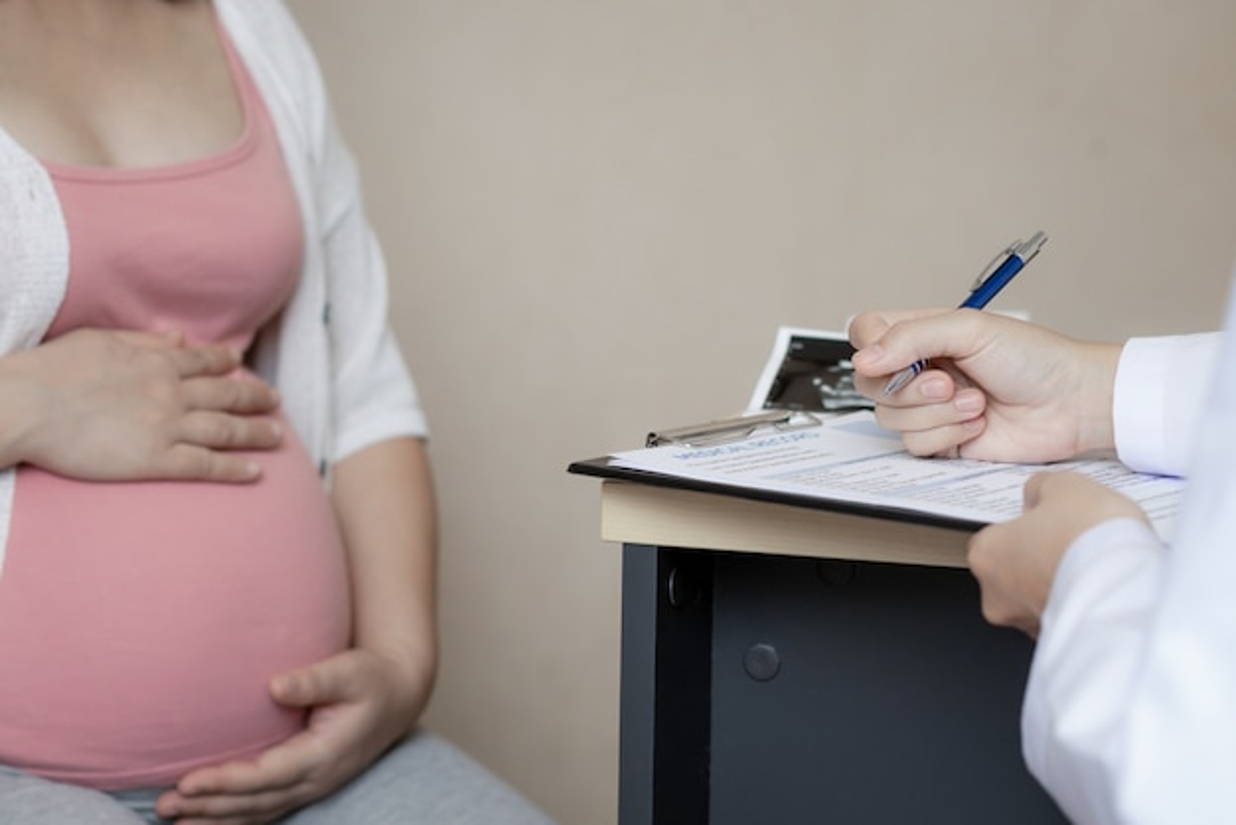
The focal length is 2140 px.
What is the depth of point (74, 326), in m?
1.284
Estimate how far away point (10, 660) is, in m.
1.172
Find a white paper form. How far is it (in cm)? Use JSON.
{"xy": [885, 474], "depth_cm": 98.6}
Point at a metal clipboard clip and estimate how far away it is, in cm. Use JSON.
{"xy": [731, 429], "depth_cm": 108.3}
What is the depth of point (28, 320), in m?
1.239
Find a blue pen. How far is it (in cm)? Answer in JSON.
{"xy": [982, 293], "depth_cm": 111.2}
